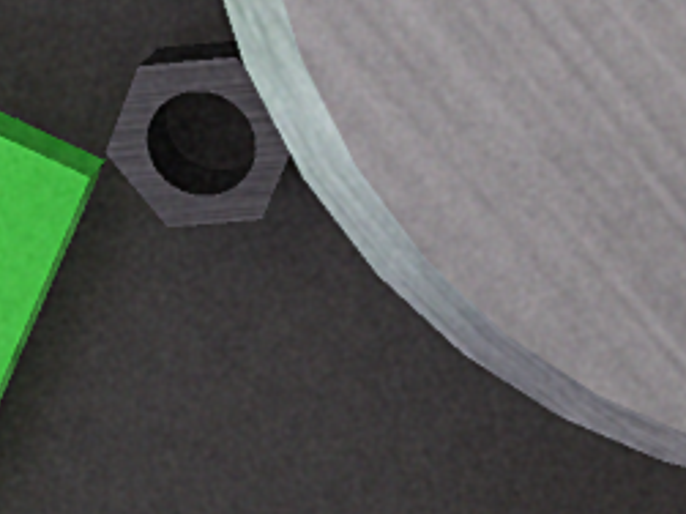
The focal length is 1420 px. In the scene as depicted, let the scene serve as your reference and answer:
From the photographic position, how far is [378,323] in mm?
122

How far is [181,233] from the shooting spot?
120 millimetres

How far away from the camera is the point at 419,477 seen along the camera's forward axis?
0.126m

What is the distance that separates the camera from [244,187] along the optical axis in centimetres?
11.1

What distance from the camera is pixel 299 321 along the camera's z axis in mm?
122

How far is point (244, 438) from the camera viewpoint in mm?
127

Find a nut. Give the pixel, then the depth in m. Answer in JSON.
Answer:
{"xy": [168, 165], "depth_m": 0.114}
